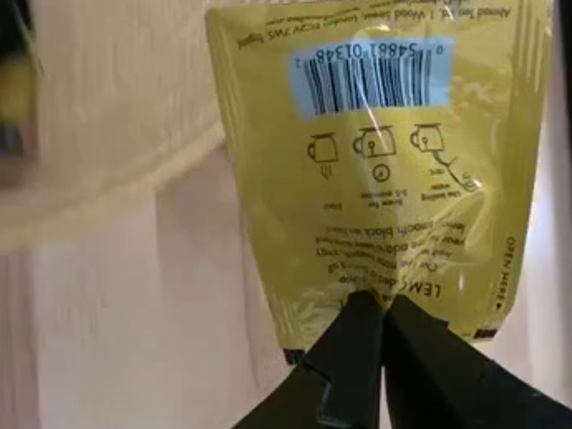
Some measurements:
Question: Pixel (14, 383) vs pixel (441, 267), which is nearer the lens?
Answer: pixel (441, 267)

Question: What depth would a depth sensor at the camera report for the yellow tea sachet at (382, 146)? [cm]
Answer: 10.0

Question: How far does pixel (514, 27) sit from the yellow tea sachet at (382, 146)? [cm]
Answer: 3.5

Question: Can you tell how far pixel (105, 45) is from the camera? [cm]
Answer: 21.9

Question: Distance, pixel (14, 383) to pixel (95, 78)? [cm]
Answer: 11.5

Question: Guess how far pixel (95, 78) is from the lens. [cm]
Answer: 21.7

